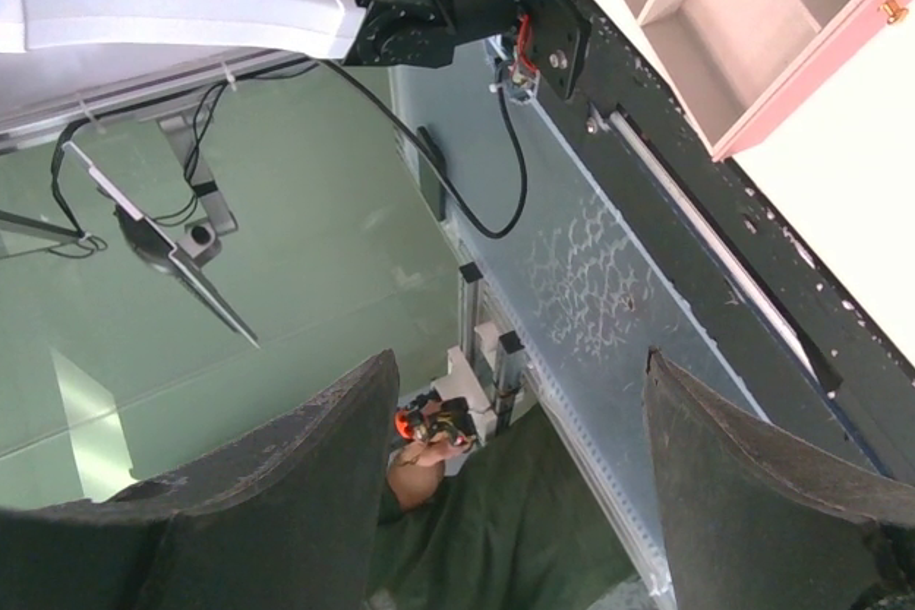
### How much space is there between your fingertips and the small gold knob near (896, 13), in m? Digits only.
0.196

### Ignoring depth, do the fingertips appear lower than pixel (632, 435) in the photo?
no

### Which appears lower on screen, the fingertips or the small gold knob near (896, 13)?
the fingertips

